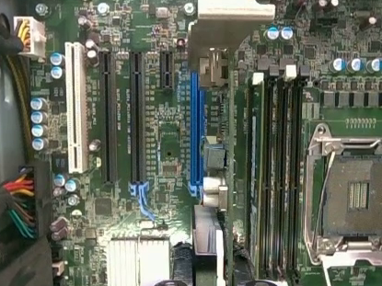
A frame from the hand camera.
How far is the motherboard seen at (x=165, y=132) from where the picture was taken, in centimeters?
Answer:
Looks like 25.4 centimeters.
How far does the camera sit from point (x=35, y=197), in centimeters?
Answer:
23.4 centimeters, roughly.
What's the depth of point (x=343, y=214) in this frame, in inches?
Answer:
Approximately 10.2 inches.
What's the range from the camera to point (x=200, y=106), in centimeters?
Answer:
24.5 centimeters.
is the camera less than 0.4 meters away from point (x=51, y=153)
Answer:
Yep
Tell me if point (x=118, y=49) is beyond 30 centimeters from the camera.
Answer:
Nope
